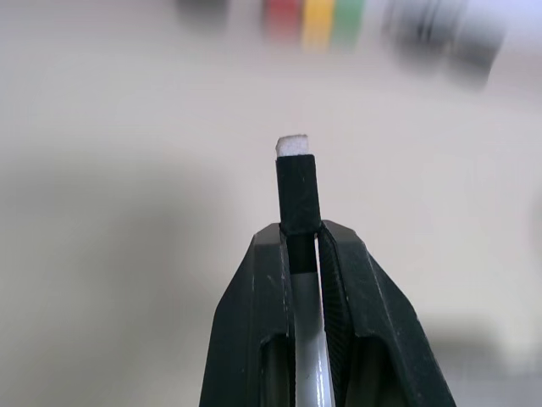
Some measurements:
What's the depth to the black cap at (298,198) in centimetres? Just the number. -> 9.5
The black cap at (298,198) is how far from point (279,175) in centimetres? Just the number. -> 0.9
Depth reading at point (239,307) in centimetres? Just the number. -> 6.5
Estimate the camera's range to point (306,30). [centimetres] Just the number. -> 34.6
